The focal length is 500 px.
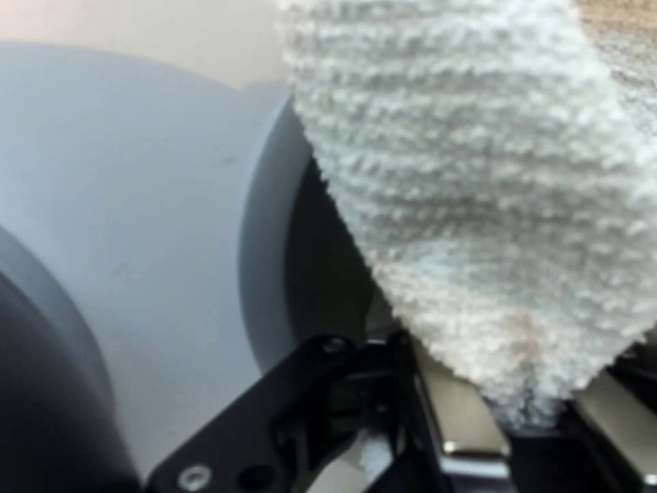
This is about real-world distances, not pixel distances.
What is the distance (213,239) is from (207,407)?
0.052 m

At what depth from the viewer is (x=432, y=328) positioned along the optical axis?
0.093 metres

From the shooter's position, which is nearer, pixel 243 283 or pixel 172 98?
pixel 172 98

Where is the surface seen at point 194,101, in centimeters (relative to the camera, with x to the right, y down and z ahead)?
(-2.8, -3.0, 10.7)

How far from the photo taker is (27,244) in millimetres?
116

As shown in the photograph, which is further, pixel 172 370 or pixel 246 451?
pixel 172 370

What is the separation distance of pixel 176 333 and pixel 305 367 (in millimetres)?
43

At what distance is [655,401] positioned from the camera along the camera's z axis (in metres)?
0.096

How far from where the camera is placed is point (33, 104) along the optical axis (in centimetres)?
10.4

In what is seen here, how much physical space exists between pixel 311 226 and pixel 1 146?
66mm

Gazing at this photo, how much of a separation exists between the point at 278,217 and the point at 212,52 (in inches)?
1.52

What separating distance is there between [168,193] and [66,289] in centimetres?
3.5

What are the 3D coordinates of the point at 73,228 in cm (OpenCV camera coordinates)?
(-5.6, -0.4, 11.6)

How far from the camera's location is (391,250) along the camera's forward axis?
0.091 m

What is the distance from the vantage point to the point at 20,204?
0.368ft

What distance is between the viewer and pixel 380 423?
0.108 meters

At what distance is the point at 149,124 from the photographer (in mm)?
108

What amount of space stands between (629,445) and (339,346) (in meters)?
0.060

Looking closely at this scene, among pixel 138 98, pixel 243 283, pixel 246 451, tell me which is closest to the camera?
pixel 246 451

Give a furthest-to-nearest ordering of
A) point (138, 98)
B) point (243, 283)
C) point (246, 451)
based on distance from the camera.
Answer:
point (243, 283), point (138, 98), point (246, 451)

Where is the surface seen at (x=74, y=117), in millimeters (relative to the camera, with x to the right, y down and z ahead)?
(-51, -26, 106)

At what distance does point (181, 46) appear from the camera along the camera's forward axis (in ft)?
0.334
